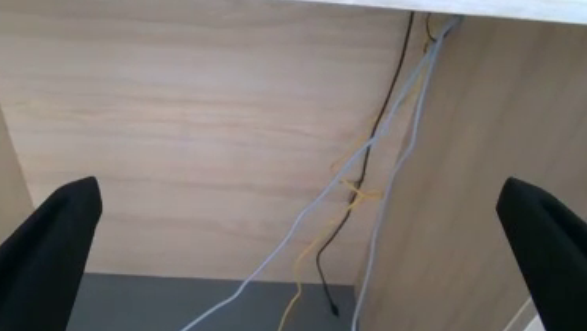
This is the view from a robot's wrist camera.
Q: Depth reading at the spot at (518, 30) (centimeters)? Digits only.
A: 65.1
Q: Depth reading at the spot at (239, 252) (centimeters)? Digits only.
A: 121.3
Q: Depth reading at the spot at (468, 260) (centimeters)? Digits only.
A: 71.8
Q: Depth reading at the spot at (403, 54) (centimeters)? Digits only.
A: 89.1
